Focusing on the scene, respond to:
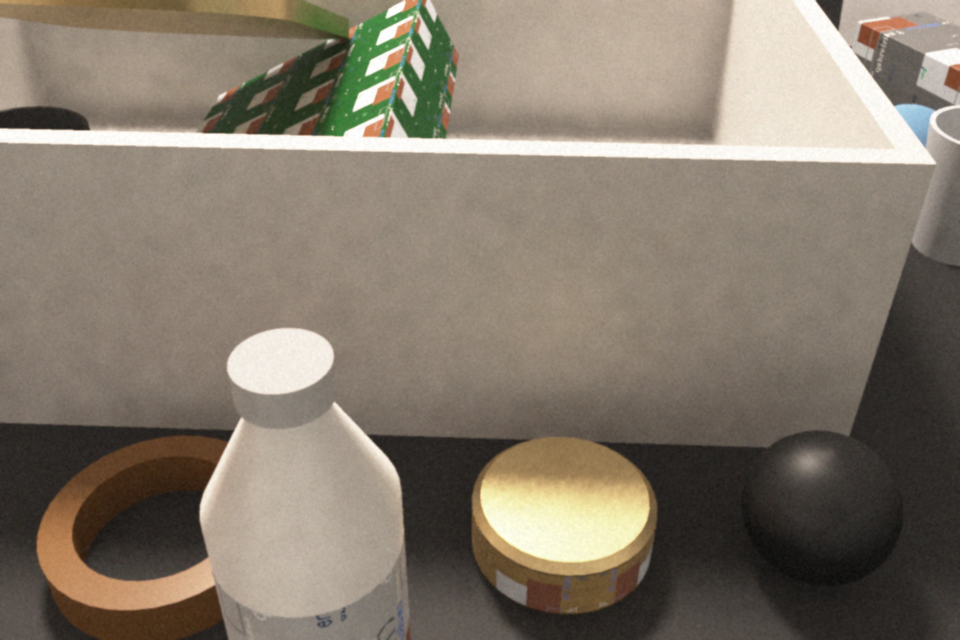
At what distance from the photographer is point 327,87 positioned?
24.77 inches

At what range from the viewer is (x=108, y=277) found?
46.5 centimetres

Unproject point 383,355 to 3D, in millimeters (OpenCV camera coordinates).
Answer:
(-49, 18, 486)

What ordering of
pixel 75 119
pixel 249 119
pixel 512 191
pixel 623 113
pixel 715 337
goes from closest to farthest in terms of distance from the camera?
pixel 512 191
pixel 715 337
pixel 75 119
pixel 249 119
pixel 623 113

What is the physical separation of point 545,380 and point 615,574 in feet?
0.38

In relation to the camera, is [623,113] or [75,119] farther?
[623,113]

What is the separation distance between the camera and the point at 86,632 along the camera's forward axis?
0.42m

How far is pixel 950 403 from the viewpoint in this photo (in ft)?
1.78

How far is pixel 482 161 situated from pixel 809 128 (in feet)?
0.76

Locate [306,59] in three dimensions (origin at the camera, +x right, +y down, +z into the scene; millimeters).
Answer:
(-130, -195, 714)

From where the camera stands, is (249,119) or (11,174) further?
(249,119)

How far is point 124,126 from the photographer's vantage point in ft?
2.70

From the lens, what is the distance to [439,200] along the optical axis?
432mm

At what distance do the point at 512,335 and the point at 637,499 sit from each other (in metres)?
0.10

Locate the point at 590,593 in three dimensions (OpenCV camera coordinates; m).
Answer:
(0.048, 0.119, 0.414)

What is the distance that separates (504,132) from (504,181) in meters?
0.41

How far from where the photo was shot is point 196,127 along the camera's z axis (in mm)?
822

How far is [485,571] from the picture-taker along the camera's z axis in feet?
1.43

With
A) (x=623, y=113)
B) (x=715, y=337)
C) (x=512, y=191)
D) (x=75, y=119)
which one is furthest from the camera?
(x=623, y=113)

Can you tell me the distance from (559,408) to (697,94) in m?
0.41

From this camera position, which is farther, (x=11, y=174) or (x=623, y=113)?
(x=623, y=113)

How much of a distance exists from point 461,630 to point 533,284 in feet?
0.53

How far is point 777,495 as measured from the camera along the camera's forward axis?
1.351 ft
